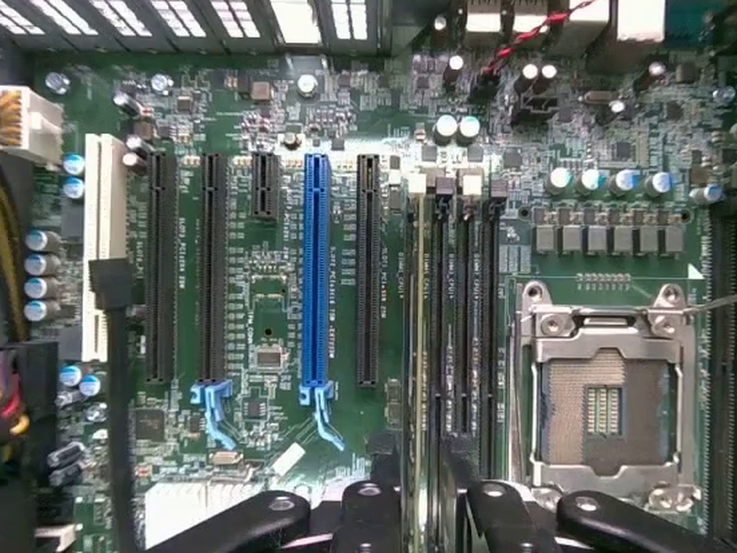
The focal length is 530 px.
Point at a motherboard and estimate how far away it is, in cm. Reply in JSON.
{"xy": [402, 246], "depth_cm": 21.1}
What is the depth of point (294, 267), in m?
0.210
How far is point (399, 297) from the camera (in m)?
0.210
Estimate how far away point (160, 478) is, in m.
0.209
